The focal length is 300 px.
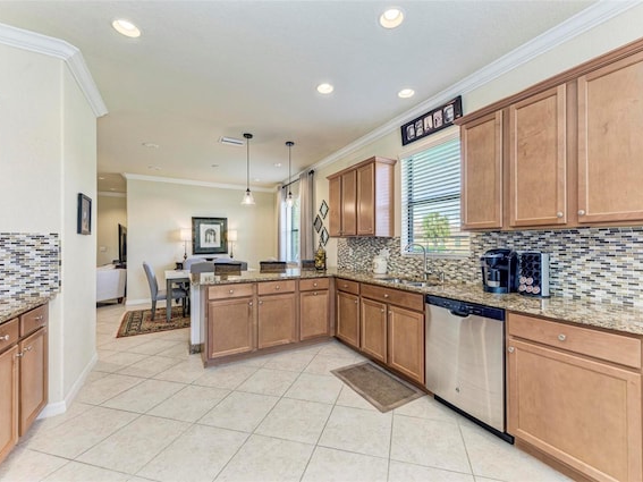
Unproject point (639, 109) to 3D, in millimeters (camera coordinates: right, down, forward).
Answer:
(1650, -682, 1475)

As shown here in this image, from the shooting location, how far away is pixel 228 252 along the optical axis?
773 centimetres

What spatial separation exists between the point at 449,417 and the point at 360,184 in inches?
106

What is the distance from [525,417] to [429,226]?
1.97 meters

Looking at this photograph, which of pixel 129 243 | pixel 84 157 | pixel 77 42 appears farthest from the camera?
pixel 129 243

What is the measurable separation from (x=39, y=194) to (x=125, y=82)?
128 cm

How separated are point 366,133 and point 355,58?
68.4 inches

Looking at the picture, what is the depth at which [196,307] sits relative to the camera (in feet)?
12.0

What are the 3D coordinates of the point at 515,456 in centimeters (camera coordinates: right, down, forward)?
(117, 129, 175)

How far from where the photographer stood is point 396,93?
3.01 metres

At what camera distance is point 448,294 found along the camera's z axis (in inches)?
88.4

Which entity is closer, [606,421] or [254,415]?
[606,421]

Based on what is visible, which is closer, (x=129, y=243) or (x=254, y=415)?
(x=254, y=415)

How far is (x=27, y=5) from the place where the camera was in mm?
2027

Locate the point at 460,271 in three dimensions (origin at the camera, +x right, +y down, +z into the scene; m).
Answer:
(1.34, 0.29, 2.80)

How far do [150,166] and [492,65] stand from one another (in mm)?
5911

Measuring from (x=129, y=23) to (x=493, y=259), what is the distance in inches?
122

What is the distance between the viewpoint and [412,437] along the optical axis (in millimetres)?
1978

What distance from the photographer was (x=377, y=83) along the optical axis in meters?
2.82

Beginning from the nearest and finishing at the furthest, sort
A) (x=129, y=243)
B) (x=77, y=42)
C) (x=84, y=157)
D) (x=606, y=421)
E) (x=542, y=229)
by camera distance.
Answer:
(x=606, y=421)
(x=542, y=229)
(x=77, y=42)
(x=84, y=157)
(x=129, y=243)

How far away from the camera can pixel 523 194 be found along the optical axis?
199 cm

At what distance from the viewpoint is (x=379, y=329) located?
9.99 ft

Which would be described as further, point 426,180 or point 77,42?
point 426,180
